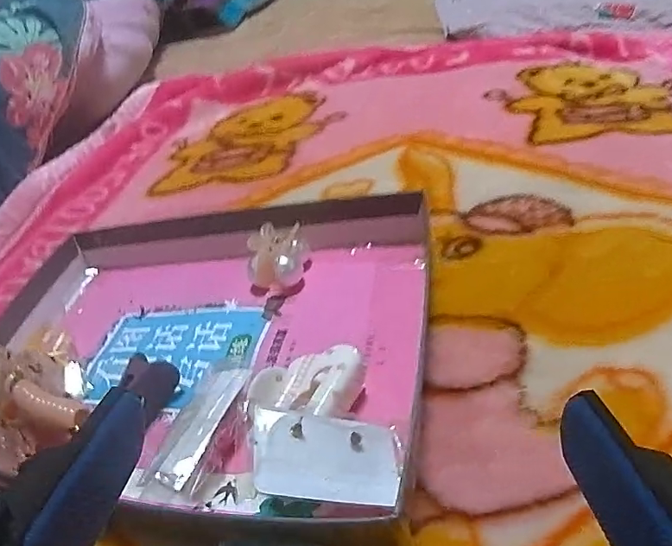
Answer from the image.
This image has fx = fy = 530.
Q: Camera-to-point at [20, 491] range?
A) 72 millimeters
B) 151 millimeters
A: A
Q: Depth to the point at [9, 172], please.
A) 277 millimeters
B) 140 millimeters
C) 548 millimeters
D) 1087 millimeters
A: C
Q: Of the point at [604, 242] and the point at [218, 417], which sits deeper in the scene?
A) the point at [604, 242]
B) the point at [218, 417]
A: A
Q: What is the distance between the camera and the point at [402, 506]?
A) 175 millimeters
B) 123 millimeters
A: A
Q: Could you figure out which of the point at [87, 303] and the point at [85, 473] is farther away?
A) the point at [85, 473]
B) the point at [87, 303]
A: B
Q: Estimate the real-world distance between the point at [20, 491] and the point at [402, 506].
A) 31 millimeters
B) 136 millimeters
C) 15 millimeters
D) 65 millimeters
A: B
